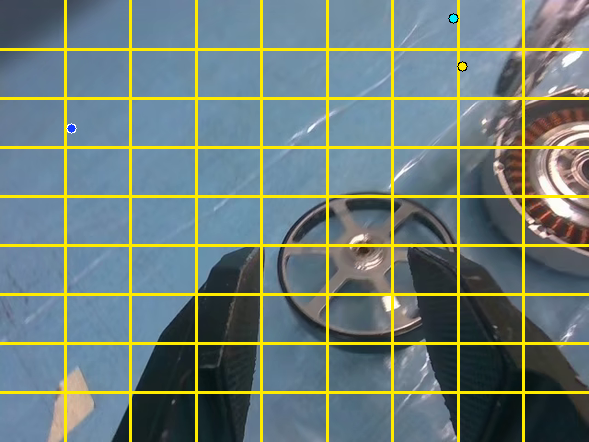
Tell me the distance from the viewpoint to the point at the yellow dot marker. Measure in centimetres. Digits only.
24.3
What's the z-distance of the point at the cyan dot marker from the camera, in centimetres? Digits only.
26.1
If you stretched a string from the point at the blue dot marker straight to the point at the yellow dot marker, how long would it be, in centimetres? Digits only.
28.9
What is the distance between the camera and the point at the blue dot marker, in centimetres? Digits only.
27.6
